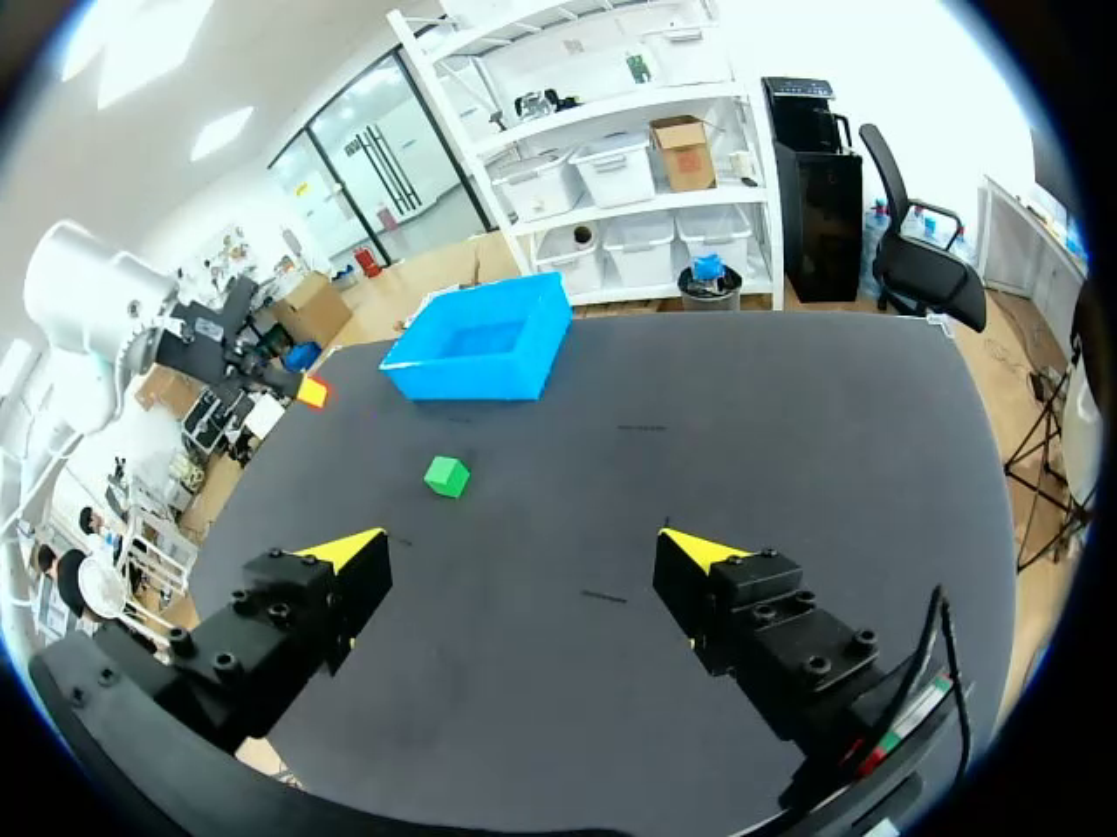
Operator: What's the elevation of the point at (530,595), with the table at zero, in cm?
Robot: 0.0 centimetres.
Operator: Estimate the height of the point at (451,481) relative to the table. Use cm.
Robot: 1.9 centimetres.
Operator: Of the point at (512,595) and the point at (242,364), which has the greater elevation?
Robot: The point at (242,364).
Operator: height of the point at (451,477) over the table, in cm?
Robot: 2.2 centimetres.
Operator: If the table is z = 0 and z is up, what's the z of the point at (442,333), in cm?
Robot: 2.2 centimetres.
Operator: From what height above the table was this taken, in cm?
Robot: 27.4 centimetres.
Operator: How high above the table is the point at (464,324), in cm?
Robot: 1.5 centimetres.
